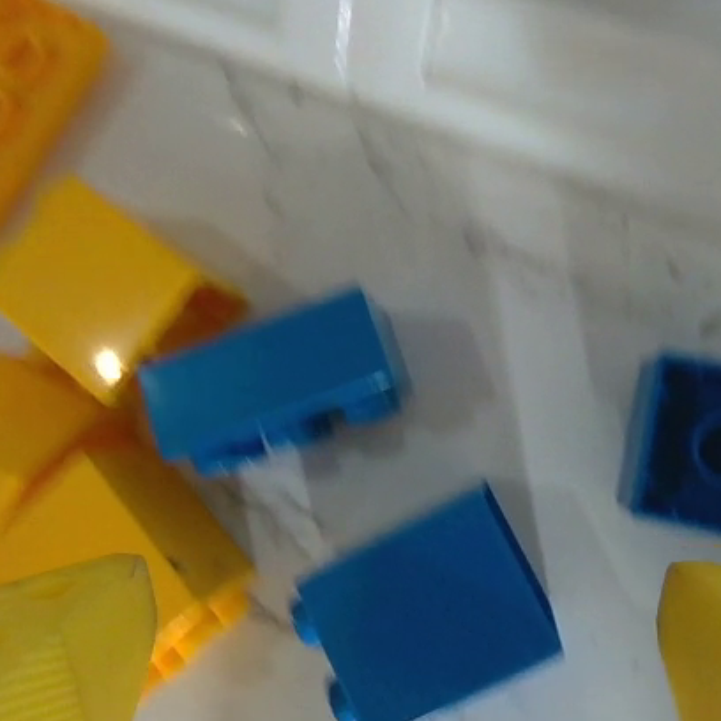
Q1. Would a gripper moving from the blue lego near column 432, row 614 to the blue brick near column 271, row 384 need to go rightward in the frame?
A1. No.

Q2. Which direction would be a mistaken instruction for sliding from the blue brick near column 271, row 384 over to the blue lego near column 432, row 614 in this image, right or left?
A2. Left.

